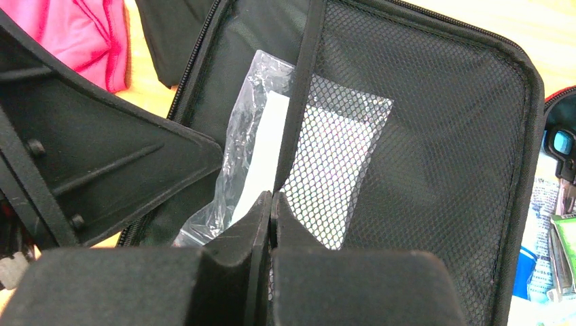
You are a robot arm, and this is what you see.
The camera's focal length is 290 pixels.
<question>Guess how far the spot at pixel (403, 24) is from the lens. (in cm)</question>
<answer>Looks like 19.4 centimeters.</answer>
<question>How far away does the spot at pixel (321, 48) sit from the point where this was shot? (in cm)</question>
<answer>Close to 18.1 centimeters.</answer>
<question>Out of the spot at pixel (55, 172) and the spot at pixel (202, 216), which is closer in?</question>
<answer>The spot at pixel (55, 172) sits closer.</answer>
